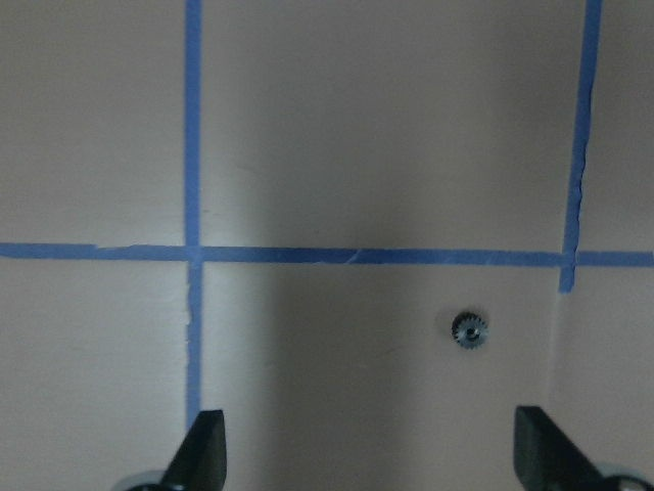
Guess how far the point at x=373, y=388 is from the lens. Use millimeters. Return JSON.
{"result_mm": 317}
How far away does the point at x=513, y=87 sit from the point where this was shot? Use millimeters. Return JSON.
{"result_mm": 291}
What's the distance to the point at x=448, y=254 from the camera position? Use millimeters. Return JSON.
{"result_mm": 305}
How far is the point at x=420, y=366 from where the picture was taken? Use millimeters. Return JSON.
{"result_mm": 315}
How far is the point at x=394, y=63 located from the point at x=471, y=409? Use millimeters. Return JSON.
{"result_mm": 230}
